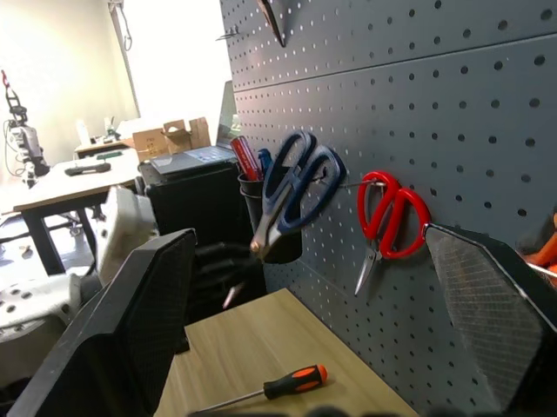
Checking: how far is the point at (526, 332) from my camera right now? 6.4 cm
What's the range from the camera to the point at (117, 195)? 24.9 cm
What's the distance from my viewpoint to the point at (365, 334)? 47.2 cm
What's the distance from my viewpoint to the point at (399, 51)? 28.6 cm
